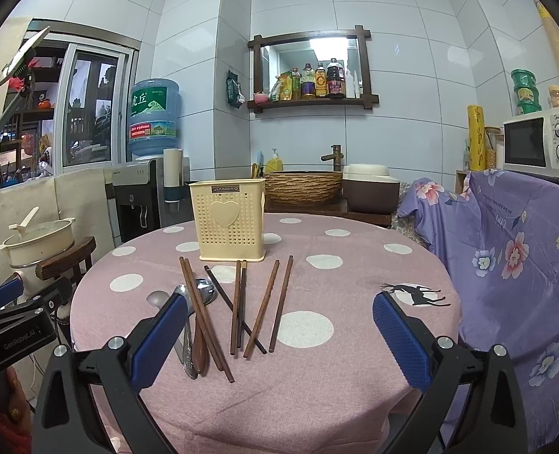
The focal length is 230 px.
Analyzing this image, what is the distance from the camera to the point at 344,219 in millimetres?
748

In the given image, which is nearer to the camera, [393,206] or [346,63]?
[393,206]

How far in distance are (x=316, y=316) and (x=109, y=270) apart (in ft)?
1.37

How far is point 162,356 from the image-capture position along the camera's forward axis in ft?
0.24

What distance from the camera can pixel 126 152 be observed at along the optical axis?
3.375 ft

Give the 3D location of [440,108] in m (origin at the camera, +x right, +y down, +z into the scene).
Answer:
(0.924, -0.684, 0.957)

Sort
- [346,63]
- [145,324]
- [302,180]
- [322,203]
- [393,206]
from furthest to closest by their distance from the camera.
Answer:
[346,63]
[322,203]
[302,180]
[393,206]
[145,324]

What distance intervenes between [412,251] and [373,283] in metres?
0.19

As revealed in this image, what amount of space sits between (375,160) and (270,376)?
1.25m

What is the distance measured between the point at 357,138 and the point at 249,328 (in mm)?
1210

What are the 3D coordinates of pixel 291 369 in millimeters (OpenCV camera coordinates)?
(11, 135, 188)

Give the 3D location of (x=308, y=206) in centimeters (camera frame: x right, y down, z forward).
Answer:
(12.1, -8.9, 96.7)

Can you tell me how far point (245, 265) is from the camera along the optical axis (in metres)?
0.41

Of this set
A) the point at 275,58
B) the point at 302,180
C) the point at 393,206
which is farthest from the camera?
the point at 275,58

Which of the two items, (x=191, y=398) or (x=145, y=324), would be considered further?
(x=191, y=398)

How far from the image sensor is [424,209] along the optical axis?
0.72 m

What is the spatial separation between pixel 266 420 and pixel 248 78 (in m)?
1.56

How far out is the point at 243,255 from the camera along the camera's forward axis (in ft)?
1.45

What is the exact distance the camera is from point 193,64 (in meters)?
0.93

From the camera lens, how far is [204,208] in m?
0.42

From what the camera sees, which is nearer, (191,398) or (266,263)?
(191,398)

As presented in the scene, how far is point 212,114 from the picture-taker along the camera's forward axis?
983 millimetres

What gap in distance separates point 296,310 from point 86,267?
2.161ft
